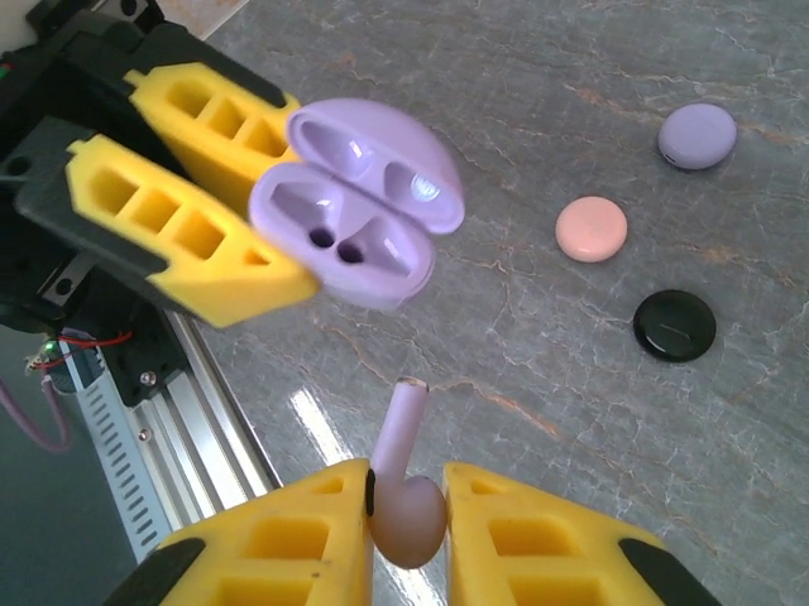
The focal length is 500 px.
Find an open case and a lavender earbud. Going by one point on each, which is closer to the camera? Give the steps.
Open case: at (358, 225), depth ≈ 12.2 cm
Lavender earbud: at (407, 511), depth ≈ 8.3 cm
Compare the depths: 8.3 < 12.2
Closer to the camera: lavender earbud
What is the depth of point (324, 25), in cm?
52.0
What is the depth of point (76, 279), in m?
0.400
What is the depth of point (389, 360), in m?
0.390
